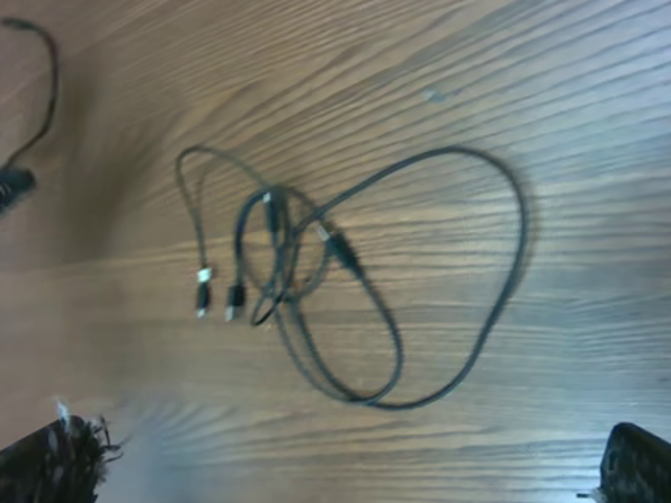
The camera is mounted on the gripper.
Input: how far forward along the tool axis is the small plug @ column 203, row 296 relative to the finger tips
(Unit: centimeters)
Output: In the pointing direction, the distance still to close between the jaws and the small plug @ column 203, row 296 is 35.0 centimeters.
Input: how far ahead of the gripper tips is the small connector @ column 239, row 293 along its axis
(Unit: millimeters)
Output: Moving straight along its axis, the tool tip reaches the level of the small connector @ column 239, row 293 after 332 millimeters.
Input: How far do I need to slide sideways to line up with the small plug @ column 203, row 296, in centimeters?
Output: The left-right offset of the small plug @ column 203, row 296 with respect to the end effector is 14.9 centimeters left.
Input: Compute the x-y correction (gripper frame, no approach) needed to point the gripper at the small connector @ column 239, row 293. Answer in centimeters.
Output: The alignment correction needed for the small connector @ column 239, row 293 in the gripper's own frame is 11.0 centimeters left and 14.6 centimeters down.
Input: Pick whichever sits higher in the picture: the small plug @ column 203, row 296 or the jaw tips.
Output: The small plug @ column 203, row 296 is higher in the picture.
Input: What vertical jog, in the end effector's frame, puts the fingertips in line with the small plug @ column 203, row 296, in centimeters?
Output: The up/down move of the end effector in its own frame that lines it up with the small plug @ column 203, row 296 is 15.9 centimeters down.
